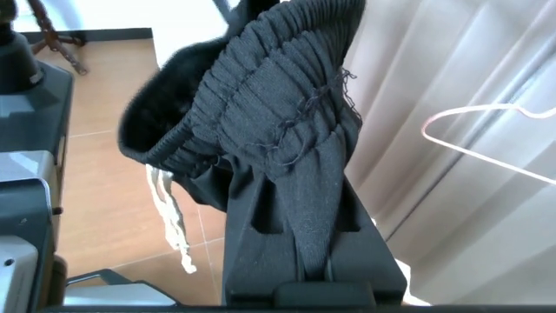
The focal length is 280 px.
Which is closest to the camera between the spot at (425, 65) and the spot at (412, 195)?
the spot at (425, 65)
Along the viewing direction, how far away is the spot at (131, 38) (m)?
2.16 m
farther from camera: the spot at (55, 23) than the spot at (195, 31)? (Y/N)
Y
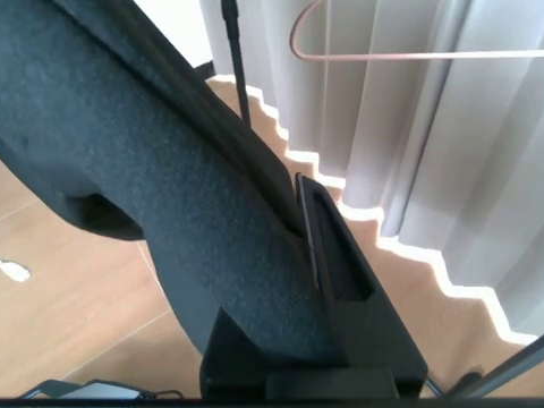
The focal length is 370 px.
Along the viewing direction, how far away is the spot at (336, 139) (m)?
1.26 m
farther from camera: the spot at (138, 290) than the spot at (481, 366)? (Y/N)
Y
